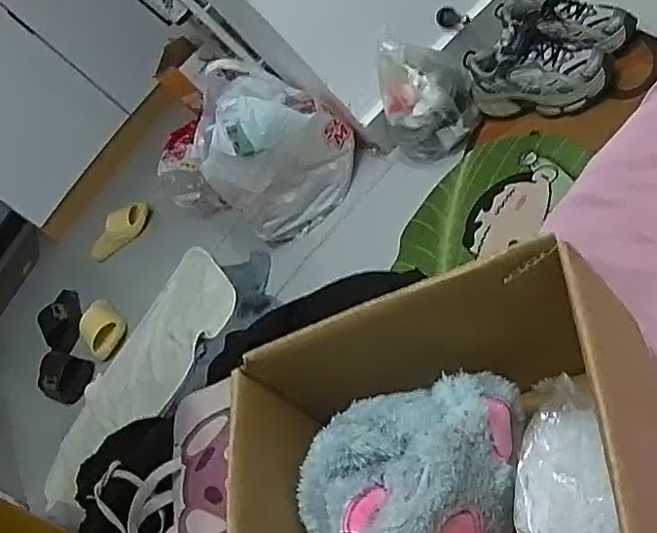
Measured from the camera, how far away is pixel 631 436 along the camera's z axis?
0.208m

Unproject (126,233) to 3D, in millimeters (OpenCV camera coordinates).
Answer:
(-524, -94, 1832)

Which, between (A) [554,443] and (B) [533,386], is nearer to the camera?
(A) [554,443]

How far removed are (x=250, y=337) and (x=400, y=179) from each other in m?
0.381

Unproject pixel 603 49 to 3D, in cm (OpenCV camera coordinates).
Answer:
(40.1, -34.3, 101.6)

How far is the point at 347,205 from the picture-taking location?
1308 mm

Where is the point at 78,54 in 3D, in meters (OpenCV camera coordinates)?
(-0.779, -0.658, 2.079)

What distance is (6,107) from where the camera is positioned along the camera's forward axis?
2040 mm

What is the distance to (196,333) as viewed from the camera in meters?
1.374

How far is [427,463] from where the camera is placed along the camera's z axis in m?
0.258

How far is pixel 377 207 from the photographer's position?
4.110ft

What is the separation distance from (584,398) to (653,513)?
5.5cm

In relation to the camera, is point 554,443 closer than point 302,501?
Yes

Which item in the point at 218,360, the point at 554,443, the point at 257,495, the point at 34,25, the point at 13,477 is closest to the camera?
the point at 554,443

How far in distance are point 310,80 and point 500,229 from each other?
1.556ft

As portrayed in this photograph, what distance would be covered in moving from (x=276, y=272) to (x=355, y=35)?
1.473 ft

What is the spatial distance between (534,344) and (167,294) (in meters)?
1.316

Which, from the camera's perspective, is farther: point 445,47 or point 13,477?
point 13,477

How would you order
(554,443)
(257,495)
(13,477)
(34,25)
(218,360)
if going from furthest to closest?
(34,25) > (13,477) > (218,360) > (257,495) > (554,443)

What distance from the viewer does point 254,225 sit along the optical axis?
1340 mm

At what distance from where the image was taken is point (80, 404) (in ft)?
5.215

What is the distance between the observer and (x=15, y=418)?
6.033 ft

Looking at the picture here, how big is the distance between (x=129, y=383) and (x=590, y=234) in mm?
1251
